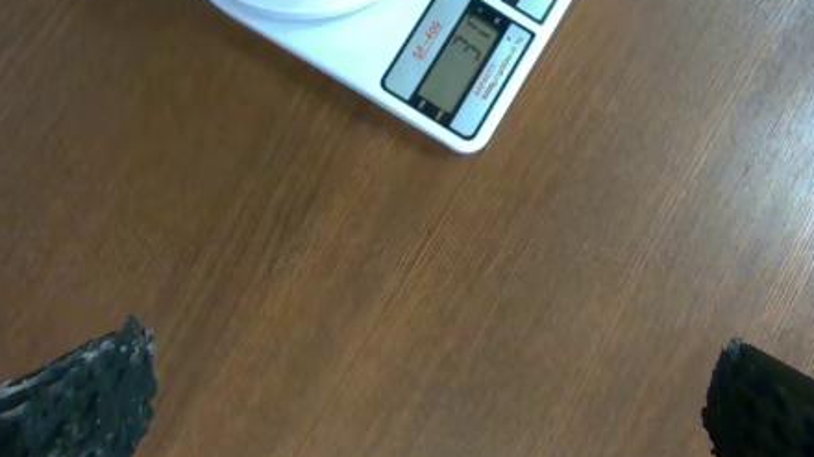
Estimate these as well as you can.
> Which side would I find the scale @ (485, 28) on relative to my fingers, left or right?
right
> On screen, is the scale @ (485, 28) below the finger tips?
no
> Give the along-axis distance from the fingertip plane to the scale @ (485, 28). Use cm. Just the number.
24.2
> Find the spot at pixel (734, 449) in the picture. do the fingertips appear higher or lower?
higher
